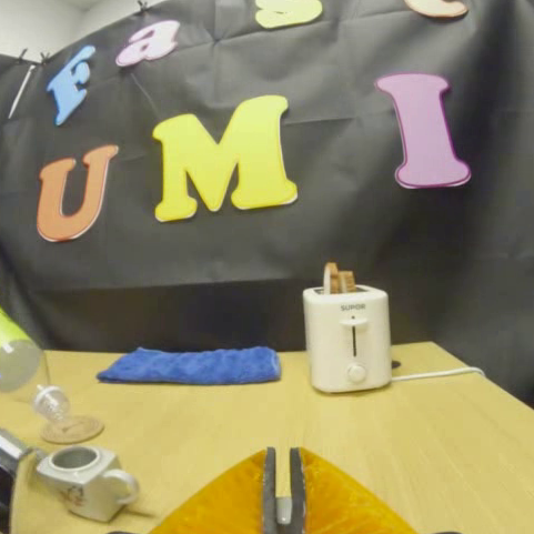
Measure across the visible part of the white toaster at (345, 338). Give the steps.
Physical size: about 12.7 cm
Edge pixels: (305, 341), (390, 336)
Apparent size = sqrt((390 - 305)^2 + (341 - 336)^2) = 85 px
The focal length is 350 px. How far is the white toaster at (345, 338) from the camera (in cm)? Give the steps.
Depth = focal length * physical size / apparent size = 350 * 12.7 / 85 = 52.3 cm
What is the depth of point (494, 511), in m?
0.191
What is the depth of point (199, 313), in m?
0.800
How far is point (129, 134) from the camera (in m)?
0.827
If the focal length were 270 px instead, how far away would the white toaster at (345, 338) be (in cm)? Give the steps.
Depth = focal length * physical size / apparent size = 270 * 12.7 / 85 = 40.3 cm
